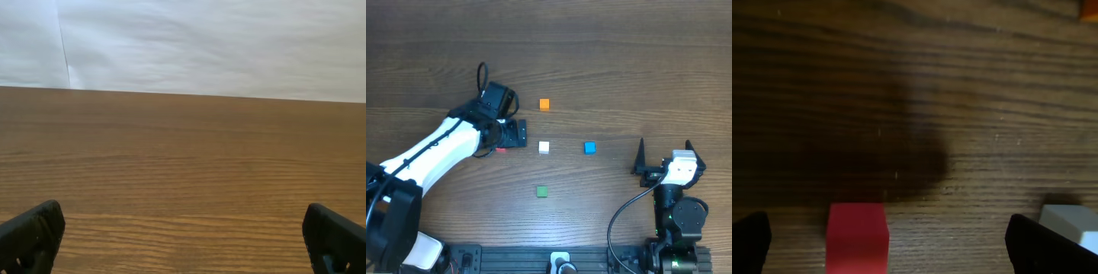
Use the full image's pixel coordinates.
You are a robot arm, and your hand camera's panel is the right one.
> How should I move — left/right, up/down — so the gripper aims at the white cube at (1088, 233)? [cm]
right 9.5 cm, down 1.8 cm
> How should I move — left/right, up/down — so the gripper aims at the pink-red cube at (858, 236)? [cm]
left 1.1 cm, down 0.6 cm
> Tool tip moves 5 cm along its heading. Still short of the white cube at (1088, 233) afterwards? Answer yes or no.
no
